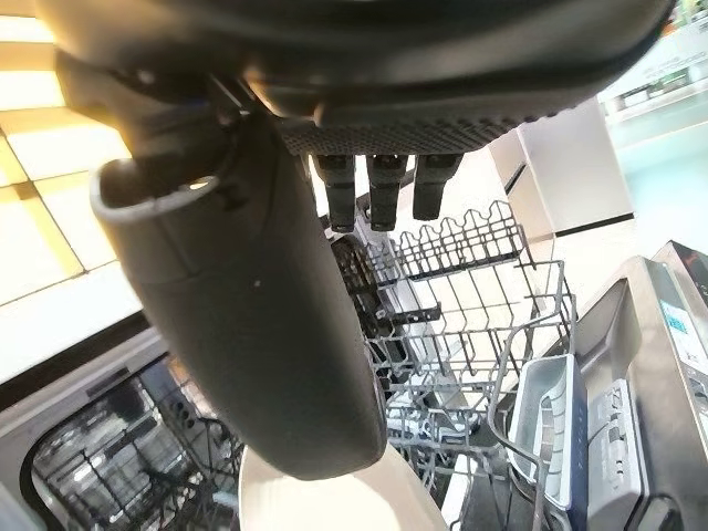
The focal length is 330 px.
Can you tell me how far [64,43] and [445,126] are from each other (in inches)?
2.38

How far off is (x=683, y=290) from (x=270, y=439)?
0.446m

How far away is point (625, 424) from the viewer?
0.247 metres

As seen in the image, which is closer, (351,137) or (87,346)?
(351,137)

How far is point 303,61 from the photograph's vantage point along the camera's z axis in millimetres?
47

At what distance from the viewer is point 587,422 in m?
0.285

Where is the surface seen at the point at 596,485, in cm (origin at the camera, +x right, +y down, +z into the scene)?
(17.3, 14.7, 23.5)

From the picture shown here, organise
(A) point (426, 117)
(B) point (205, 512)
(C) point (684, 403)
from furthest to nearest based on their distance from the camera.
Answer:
(B) point (205, 512), (C) point (684, 403), (A) point (426, 117)

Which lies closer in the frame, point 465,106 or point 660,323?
point 465,106

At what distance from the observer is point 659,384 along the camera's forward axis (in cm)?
24.3

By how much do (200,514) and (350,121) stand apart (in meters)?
0.423

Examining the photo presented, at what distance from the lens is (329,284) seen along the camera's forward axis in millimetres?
67

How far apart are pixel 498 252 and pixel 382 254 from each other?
19.8 centimetres

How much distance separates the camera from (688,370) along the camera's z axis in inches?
9.31

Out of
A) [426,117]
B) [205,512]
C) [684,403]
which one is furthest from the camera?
[205,512]

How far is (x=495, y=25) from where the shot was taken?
0.043m

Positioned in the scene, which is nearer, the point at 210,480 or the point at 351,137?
the point at 351,137

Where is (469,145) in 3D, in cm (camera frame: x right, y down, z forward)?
(2.7, -3.0, 7.6)

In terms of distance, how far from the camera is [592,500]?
23.0 cm

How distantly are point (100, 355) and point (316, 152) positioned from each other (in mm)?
279

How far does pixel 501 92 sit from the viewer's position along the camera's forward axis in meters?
0.054

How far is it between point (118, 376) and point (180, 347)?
0.929 ft

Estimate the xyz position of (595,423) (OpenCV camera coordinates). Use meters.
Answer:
(0.202, 0.122, 0.277)
